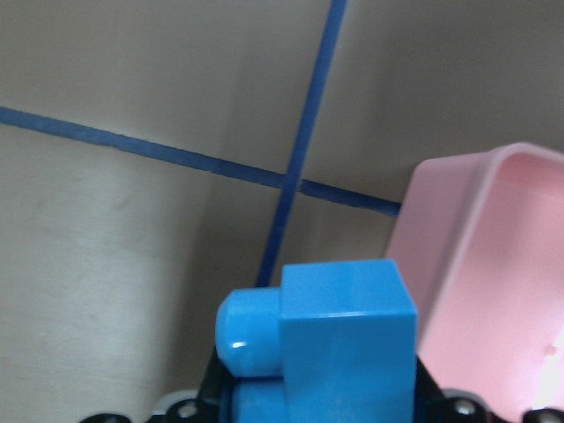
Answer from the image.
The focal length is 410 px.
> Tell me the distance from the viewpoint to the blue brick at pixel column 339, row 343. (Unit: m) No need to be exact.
0.11 meters
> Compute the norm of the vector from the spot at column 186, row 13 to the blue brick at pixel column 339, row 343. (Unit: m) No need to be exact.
0.23 meters
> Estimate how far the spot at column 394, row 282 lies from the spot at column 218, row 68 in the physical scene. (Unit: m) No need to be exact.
0.20 meters
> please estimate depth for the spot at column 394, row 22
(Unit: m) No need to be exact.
0.27 meters
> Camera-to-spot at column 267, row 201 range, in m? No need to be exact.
0.28 meters
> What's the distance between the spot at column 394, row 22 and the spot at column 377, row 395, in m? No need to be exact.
0.24 meters
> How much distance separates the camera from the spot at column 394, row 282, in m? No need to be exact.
0.12 meters
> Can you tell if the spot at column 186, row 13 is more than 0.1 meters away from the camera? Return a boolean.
true
